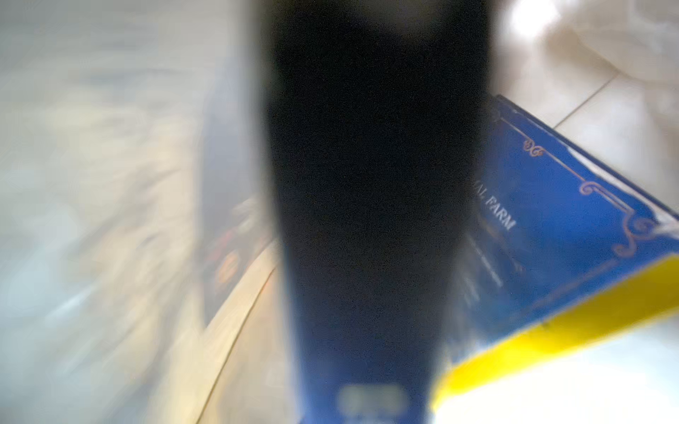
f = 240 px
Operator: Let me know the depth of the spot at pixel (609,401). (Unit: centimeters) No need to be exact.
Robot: 12 cm
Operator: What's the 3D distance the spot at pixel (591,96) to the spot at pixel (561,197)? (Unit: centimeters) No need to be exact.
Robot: 7 cm
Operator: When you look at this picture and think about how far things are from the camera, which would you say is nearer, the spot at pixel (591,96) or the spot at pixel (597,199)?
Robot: the spot at pixel (597,199)
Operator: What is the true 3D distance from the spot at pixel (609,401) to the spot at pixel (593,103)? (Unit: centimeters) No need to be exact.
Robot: 15 cm
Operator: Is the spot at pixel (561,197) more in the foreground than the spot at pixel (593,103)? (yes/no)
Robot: yes
